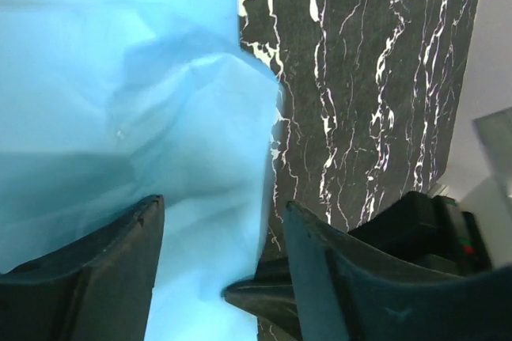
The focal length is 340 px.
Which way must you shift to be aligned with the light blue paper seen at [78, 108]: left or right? left
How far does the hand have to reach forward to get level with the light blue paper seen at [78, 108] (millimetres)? 15
